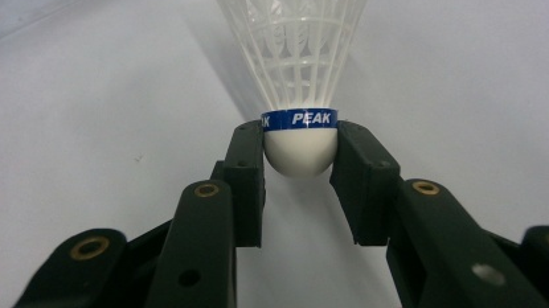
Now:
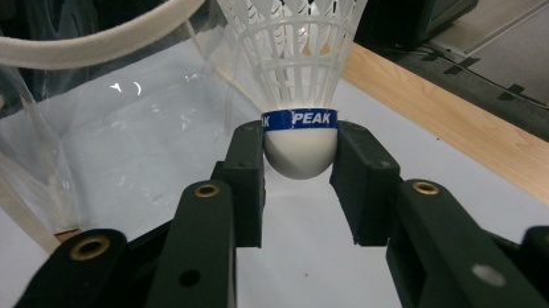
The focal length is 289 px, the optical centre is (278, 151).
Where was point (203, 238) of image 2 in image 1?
on the gripper
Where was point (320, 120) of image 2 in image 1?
moved
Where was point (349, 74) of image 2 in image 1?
out of view
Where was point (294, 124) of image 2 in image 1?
moved
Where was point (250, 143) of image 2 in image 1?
on the gripper
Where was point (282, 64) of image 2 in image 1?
moved
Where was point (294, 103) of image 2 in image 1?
moved
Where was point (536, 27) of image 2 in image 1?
out of view
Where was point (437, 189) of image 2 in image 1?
on the gripper
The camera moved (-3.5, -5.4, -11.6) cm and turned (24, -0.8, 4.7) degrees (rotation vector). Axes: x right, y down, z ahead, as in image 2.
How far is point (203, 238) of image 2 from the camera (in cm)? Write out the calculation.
Same point in image 1: it moves with the camera, so can't triangulate
Depth by eye ~ 5.8 cm
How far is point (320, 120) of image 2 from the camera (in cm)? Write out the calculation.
Same point in image 1: it moved, so can't triangulate
Depth by eye ~ 9.8 cm
